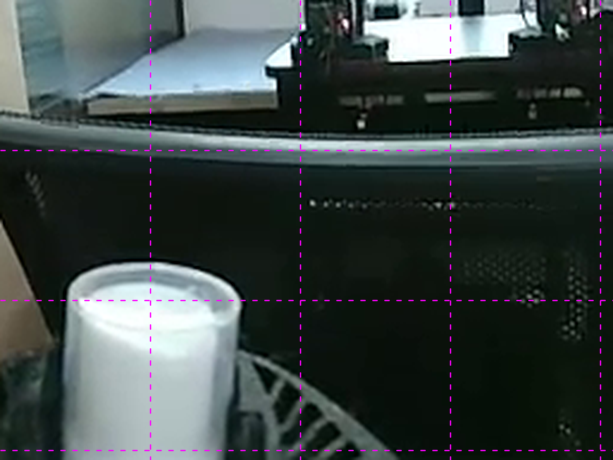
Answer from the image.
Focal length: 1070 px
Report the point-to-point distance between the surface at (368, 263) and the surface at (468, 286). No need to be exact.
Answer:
0.05 m
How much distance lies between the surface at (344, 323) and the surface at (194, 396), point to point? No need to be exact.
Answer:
0.49 m
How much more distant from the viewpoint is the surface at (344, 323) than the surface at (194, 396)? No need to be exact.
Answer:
0.48 m
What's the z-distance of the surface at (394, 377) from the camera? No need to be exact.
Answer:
0.63 m
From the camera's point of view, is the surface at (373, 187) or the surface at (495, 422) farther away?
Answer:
the surface at (495, 422)
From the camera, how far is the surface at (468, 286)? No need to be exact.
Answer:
0.58 m
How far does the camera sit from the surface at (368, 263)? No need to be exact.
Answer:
0.58 m
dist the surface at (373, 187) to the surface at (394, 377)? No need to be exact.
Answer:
0.15 m
